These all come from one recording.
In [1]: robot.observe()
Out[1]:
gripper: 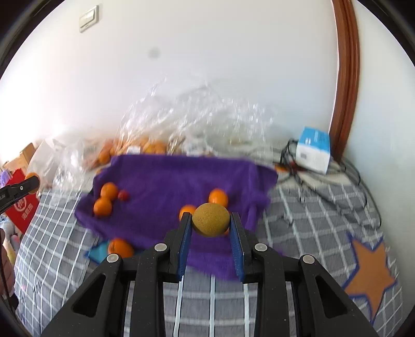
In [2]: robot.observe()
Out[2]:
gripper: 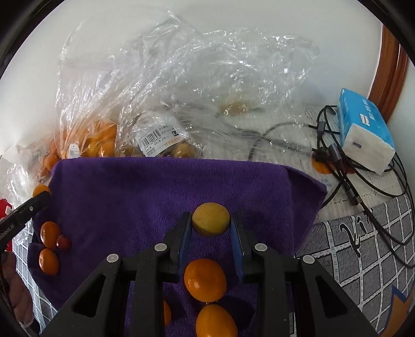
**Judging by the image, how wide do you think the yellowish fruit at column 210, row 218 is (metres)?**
I'd say 0.026 m.

